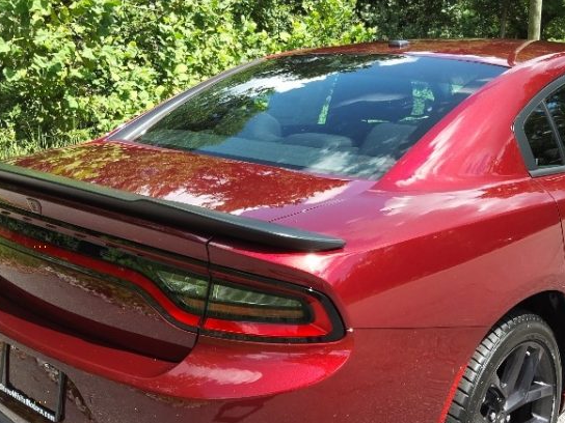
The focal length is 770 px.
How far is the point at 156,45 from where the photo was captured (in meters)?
8.04

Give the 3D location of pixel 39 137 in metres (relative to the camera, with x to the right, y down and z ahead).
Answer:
(-2.37, -0.72, 7.77)

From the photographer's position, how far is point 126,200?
6.52ft

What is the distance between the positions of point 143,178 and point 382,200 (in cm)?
77

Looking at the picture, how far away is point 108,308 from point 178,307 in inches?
9.3

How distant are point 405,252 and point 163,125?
1.43 m

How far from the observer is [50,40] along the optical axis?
22.1 ft

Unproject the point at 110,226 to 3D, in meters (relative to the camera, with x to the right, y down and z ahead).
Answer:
(-0.45, 0.04, 2.04)

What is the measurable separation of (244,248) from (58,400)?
751mm

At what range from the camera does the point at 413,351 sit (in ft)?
6.68

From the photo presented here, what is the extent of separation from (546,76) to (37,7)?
4.91 metres

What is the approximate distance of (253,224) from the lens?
6.09ft

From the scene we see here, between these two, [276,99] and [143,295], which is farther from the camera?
[276,99]

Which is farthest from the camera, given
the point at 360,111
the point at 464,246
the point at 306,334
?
the point at 360,111

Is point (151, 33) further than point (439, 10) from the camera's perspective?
No

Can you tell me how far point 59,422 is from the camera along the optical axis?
2173 millimetres

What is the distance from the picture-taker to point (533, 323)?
2.45m

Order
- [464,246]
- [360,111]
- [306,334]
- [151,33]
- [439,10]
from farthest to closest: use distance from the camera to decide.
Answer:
[439,10]
[151,33]
[360,111]
[464,246]
[306,334]

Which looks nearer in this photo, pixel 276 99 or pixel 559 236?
pixel 559 236

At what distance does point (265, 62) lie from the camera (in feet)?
11.8

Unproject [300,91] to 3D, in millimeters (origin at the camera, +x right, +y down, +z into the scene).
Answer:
(73, -470, 3064)

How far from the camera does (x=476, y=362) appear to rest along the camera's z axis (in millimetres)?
2231

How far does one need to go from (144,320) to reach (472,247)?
95cm
